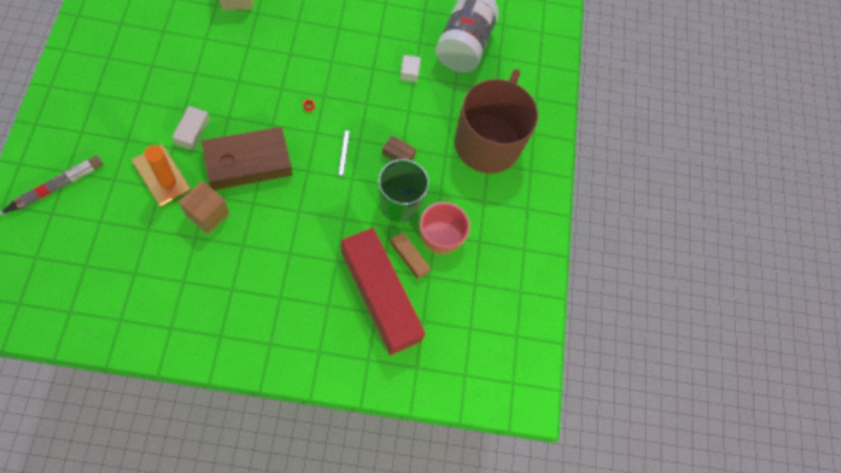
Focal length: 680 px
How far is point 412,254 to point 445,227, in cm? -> 5.4
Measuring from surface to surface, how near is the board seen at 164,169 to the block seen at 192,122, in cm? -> 1.3
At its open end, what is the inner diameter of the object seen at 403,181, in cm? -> 5.2
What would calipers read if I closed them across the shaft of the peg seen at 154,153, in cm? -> 1.9
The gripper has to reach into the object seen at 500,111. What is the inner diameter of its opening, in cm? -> 8.3
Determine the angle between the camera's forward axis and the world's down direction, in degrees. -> 24
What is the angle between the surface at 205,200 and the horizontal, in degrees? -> 0
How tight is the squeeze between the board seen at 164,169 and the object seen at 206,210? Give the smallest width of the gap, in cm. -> 1.4
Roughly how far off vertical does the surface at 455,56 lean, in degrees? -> 0
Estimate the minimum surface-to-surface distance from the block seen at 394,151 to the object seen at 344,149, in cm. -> 4.0
